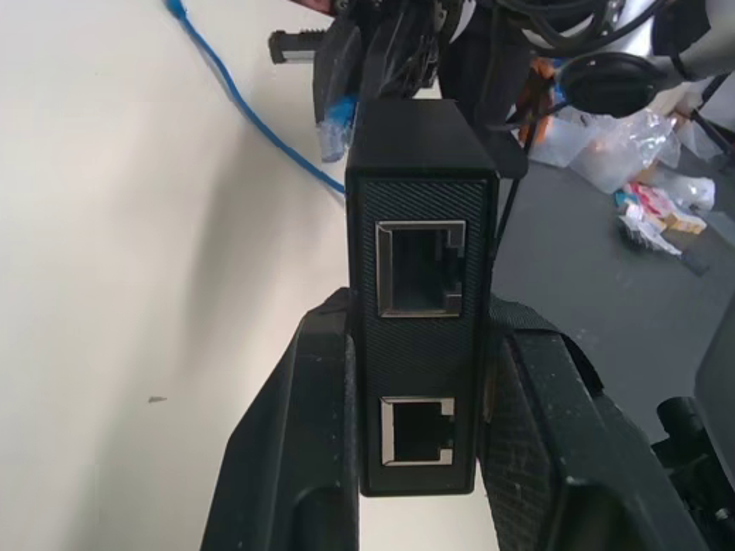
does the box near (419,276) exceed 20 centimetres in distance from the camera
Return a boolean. false
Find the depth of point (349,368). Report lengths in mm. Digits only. 72
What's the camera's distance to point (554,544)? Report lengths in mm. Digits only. 62
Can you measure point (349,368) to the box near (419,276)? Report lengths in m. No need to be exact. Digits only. 0.02
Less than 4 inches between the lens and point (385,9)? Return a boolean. false
